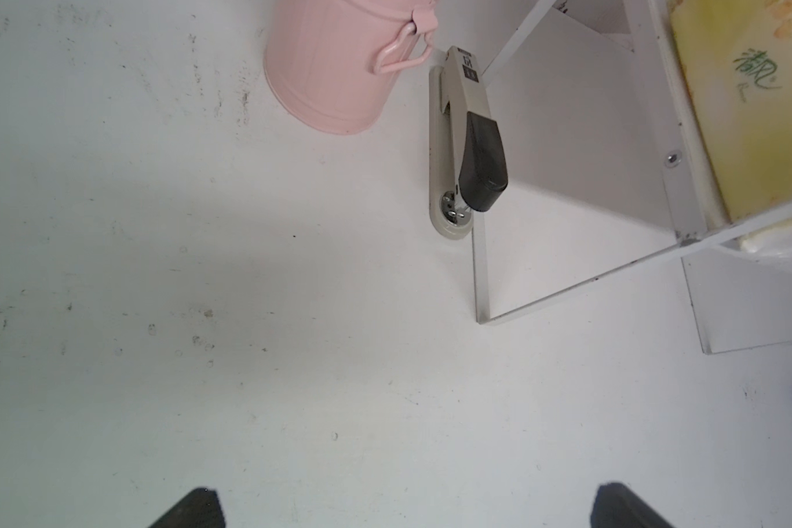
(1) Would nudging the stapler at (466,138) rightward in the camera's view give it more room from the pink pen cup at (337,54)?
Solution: yes
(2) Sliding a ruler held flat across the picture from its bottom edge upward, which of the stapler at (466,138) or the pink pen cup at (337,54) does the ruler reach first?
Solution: the stapler
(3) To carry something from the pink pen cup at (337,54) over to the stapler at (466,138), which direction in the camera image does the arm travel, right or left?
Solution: right
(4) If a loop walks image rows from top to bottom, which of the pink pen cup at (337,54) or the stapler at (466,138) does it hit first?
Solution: the pink pen cup
